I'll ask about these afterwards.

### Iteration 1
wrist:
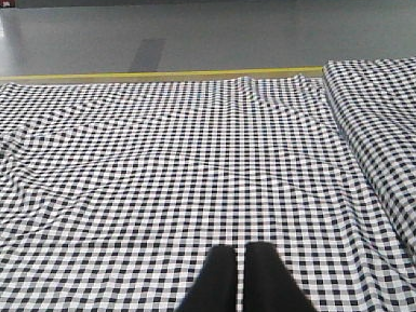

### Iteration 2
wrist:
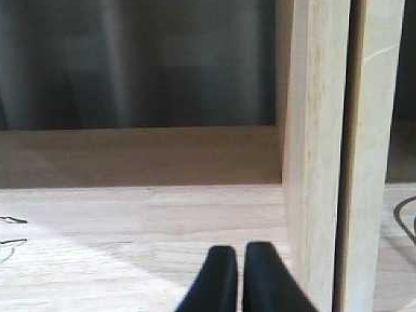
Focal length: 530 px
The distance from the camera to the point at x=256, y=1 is 59.3 centimeters.
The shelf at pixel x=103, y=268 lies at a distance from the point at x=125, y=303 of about 4.0 centimeters.
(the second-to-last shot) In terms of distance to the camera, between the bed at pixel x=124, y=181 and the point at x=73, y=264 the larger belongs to the bed at pixel x=124, y=181.
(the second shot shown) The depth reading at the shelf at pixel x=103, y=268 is 37.7 centimeters.
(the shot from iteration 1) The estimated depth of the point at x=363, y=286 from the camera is 74.4 centimeters.
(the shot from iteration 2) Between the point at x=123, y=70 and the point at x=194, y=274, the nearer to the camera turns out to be the point at x=194, y=274.
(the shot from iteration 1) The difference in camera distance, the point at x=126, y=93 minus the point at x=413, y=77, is 21.0 centimeters.
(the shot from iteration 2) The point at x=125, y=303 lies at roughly 34.6 centimeters from the camera.
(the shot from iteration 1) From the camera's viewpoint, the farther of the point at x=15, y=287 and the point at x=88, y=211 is the point at x=88, y=211.
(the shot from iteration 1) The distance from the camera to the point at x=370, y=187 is 96.8 centimeters.
